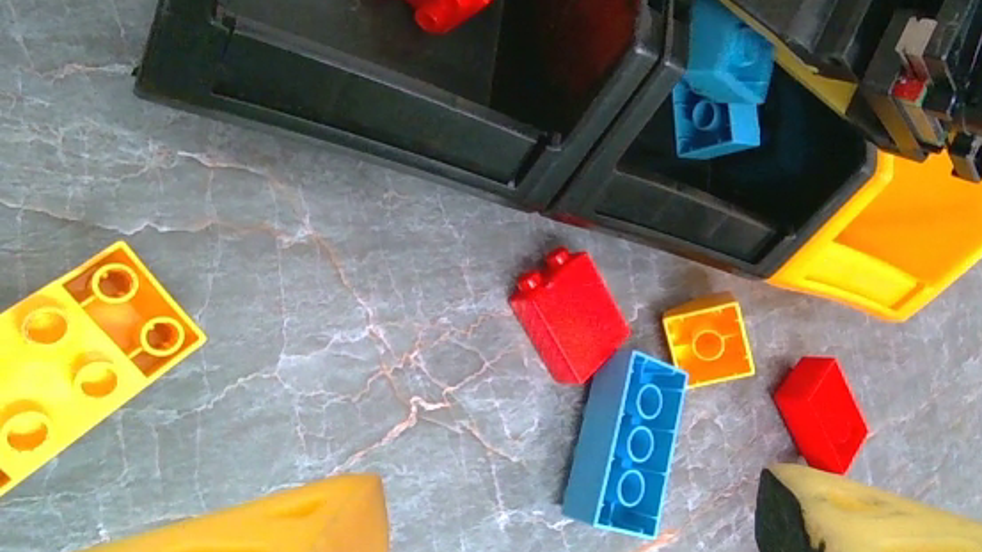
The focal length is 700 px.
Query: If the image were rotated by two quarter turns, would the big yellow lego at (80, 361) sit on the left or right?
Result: right
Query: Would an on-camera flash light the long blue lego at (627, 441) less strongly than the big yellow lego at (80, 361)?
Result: yes
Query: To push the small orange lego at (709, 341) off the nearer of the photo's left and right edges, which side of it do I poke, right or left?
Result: left
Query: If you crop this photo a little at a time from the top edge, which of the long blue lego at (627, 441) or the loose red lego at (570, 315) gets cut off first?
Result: the loose red lego
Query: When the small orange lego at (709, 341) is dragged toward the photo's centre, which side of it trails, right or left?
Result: right
